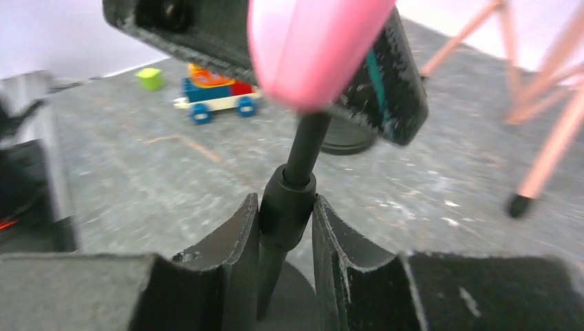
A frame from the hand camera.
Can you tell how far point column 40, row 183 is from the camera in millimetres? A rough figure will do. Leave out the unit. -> 348
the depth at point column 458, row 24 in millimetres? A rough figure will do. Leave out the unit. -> 589
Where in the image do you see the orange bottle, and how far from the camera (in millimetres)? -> no orange bottle visible
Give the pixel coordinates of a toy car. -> column 213, row 96
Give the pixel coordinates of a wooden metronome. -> no wooden metronome in view
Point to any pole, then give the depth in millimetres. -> column 308, row 148, 111 millimeters
